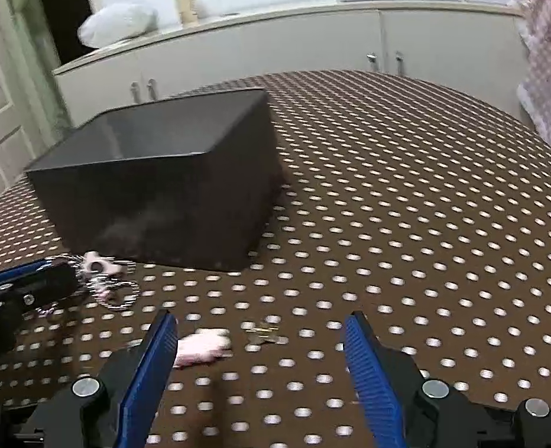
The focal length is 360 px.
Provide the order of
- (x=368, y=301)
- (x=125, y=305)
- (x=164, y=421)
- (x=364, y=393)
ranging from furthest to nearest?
(x=125, y=305)
(x=368, y=301)
(x=164, y=421)
(x=364, y=393)

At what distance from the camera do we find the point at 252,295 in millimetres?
172

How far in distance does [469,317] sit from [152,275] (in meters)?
0.163

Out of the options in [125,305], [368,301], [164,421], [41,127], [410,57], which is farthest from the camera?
[41,127]

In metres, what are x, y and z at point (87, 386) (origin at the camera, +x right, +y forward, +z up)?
(-0.043, 0.070, -0.037)

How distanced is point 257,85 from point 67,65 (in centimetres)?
108.9

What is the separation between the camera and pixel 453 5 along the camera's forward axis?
72.9cm

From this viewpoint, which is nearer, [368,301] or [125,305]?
[368,301]

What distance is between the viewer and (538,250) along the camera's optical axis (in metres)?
0.156

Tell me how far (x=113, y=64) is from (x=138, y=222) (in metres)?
1.115

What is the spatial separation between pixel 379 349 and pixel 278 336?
66 millimetres

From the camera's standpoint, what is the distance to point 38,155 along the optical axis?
6.363 ft

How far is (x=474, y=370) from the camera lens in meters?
0.119

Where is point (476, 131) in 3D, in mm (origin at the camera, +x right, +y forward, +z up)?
(169, 266, 77)

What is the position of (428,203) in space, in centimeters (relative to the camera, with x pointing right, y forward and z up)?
(9.2, 20.5, 1.2)

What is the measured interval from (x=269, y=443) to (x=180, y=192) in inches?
4.41

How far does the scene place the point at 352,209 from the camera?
213 mm

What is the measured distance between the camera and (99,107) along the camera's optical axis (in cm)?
115.9

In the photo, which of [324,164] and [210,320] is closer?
[210,320]

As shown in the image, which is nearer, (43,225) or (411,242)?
(411,242)

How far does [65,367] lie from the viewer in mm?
149

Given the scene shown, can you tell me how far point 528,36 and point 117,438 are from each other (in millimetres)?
1079

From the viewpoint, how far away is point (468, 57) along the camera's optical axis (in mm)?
799
